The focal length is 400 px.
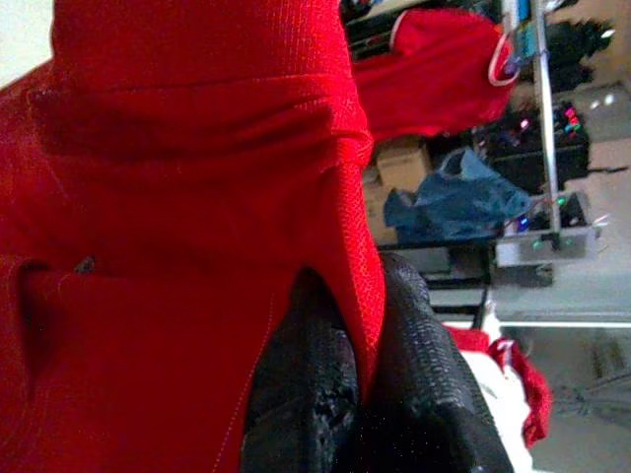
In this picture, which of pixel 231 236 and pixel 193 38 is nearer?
pixel 193 38

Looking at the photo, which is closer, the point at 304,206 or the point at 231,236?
the point at 304,206

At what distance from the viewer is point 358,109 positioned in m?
0.08

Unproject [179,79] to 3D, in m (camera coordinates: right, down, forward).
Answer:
(-0.030, -0.034, 0.087)

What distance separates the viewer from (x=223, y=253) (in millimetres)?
111

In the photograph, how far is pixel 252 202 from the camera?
95 millimetres

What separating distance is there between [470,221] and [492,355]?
420mm

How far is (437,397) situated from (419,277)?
0.078 ft

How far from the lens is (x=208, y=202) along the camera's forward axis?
0.344 feet

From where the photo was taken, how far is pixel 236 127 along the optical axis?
8.6 cm

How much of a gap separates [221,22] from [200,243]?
5.8 centimetres

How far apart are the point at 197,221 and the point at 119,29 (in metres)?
0.05

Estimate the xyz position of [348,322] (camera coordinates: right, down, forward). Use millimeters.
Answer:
(5, 14, 62)

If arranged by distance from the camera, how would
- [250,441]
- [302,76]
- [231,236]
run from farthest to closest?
[231,236] > [302,76] > [250,441]

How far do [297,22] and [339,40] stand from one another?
1.0cm

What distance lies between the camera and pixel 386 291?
0.07 metres

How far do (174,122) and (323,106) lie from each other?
0.04 meters

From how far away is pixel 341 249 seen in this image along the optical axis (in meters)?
0.07

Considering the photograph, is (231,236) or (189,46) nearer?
(189,46)

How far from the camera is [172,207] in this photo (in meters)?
0.11

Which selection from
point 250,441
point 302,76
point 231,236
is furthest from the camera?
point 231,236

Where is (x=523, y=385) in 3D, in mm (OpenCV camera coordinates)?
(397, 288, 763)

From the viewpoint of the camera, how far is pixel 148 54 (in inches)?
3.46
